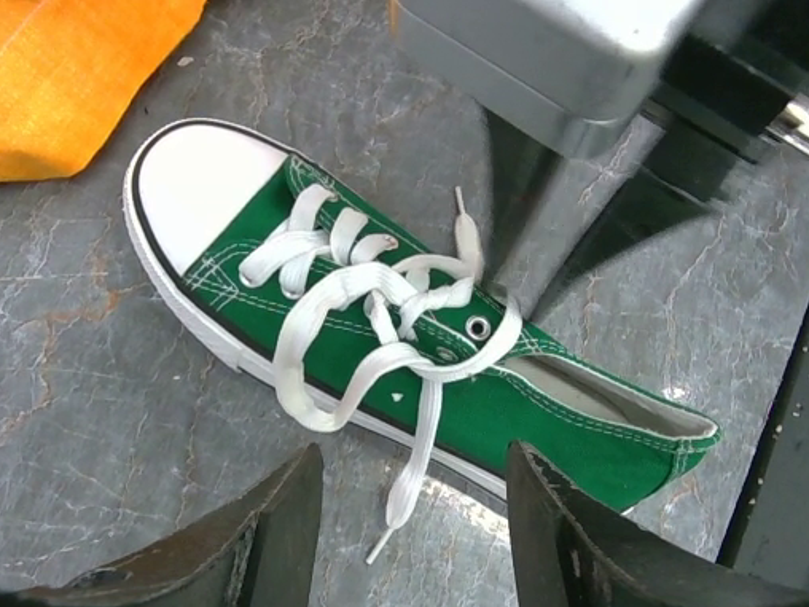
**Which horizontal way, in image terms, does the white toe cap @ 199,171 need to be moved to align with the gripper? Format: JSON**
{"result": "right"}

**Which side of the green canvas sneaker are the gripper jaws on in the image, right or left? Format: JSON**
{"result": "right"}

